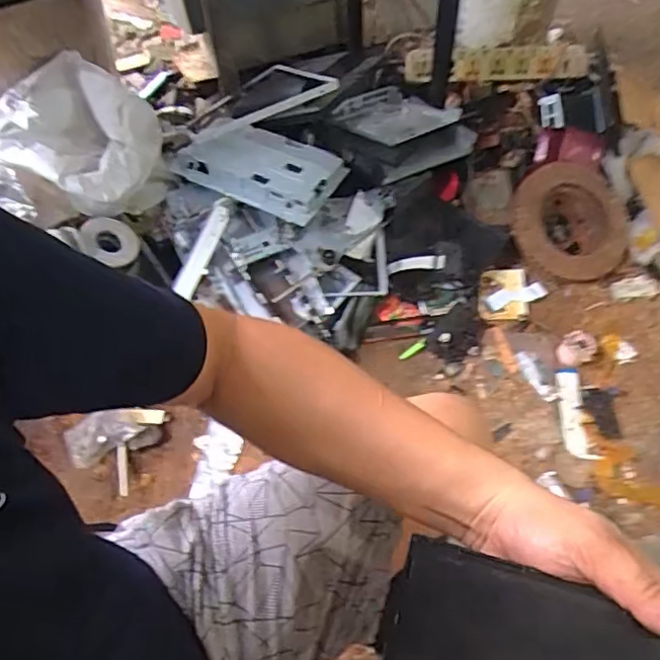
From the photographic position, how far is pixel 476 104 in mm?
1335

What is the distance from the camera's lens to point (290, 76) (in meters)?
1.343

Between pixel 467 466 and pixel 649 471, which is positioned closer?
pixel 467 466

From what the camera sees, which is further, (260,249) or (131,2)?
(131,2)

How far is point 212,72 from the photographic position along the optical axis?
1.663m

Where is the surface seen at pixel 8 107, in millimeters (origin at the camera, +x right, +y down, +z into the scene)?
(-623, -431, 1140)

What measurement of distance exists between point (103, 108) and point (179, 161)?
18.5 cm

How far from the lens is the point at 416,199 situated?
116.3cm

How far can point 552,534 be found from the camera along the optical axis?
30.8 cm

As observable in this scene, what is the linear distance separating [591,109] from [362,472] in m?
1.249

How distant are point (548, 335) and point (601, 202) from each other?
33.3 centimetres

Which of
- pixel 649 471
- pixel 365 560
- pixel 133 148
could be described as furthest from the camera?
pixel 133 148

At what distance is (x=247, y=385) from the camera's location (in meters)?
0.396

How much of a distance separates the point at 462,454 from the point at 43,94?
1.184 meters

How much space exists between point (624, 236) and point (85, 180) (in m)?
1.081

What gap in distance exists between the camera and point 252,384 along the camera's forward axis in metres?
0.396

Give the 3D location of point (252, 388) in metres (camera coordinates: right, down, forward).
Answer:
(-0.052, 0.039, 0.396)

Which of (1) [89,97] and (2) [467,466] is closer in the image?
(2) [467,466]

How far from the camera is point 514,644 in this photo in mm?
298

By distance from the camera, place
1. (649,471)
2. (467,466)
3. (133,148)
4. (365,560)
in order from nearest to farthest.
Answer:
(467,466) < (365,560) < (649,471) < (133,148)

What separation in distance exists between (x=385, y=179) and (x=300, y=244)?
203 millimetres

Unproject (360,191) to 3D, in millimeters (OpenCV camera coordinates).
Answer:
(60, -270, 1148)

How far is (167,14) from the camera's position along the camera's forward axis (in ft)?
6.495
